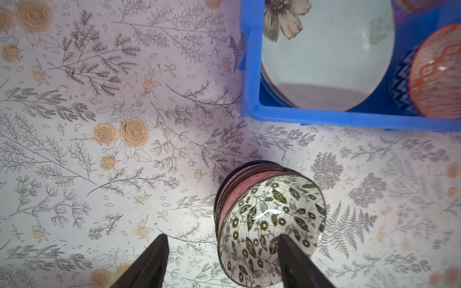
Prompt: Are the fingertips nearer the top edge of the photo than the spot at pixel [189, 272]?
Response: Yes.

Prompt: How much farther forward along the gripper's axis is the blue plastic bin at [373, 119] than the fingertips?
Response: Around 0.100 m.

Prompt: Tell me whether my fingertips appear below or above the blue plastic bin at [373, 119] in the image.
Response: Below.

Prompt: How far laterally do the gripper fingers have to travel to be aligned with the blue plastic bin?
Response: 0.157 m right.

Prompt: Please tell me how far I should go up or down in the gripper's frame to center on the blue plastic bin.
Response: 0.041 m up.

